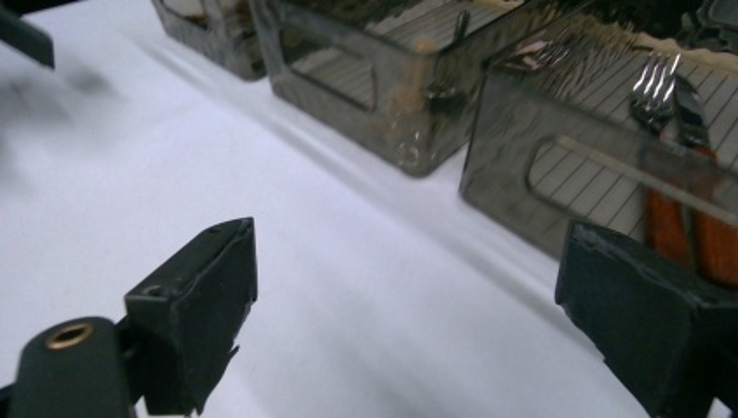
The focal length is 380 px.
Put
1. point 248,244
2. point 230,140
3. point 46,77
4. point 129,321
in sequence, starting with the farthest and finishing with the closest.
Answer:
point 46,77, point 230,140, point 248,244, point 129,321

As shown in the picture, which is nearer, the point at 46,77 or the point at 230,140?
the point at 230,140

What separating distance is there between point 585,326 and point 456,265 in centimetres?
9.6

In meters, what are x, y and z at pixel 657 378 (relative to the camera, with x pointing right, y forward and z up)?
(0.050, 0.066, -0.030)

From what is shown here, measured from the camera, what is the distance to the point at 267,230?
0.656ft

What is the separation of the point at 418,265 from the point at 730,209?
11.3cm

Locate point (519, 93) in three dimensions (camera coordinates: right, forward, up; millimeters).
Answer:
(58, 144, 44)

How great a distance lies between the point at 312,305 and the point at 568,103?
0.131 m

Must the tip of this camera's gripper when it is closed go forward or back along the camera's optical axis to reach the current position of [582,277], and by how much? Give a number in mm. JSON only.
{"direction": "back", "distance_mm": 27}

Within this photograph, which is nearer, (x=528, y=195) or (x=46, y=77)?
(x=528, y=195)

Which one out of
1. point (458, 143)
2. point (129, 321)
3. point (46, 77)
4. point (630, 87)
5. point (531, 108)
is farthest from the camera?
point (46, 77)

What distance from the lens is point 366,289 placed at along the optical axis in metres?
0.174

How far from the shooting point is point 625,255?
0.074 meters

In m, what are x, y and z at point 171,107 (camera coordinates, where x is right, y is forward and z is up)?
(-0.149, 0.285, 0.077)

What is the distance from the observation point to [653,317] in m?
0.067

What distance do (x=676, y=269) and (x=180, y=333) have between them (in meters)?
0.088

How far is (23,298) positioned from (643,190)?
1.060 ft

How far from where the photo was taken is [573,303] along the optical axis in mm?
89

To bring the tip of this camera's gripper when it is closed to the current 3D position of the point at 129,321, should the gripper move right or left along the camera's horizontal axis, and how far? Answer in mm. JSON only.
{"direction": "left", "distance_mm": 46}

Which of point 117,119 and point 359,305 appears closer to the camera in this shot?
point 359,305

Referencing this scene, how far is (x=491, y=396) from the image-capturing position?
14.1cm

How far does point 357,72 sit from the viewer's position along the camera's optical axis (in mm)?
299

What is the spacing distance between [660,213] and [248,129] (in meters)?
0.247

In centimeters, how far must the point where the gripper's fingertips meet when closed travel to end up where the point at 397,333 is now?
6.6

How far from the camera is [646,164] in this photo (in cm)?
12.4

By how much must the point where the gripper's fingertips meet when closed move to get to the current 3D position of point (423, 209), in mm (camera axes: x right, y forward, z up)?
(21, 93, 6)

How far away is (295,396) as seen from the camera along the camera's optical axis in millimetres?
145
